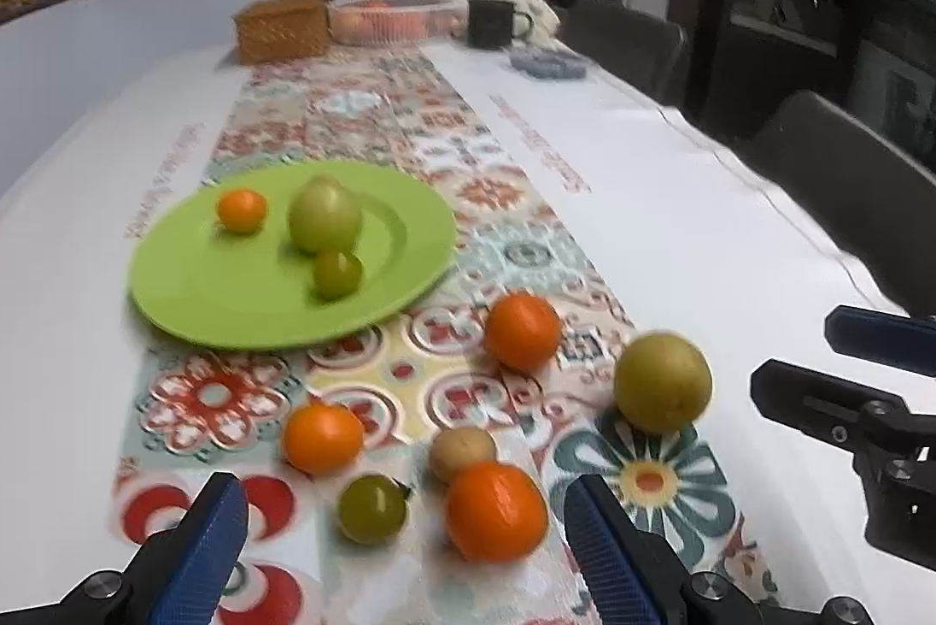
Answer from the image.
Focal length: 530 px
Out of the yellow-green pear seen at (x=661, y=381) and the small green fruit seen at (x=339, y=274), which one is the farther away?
the small green fruit
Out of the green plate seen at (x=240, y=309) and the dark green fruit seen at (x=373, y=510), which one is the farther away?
the green plate
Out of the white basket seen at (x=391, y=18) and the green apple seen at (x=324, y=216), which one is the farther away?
the white basket
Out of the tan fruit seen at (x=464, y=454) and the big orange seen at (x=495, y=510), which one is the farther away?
the tan fruit
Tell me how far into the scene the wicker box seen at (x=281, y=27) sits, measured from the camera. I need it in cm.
roughly 76.0 centimetres
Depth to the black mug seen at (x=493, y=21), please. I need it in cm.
roughly 78.0 centimetres
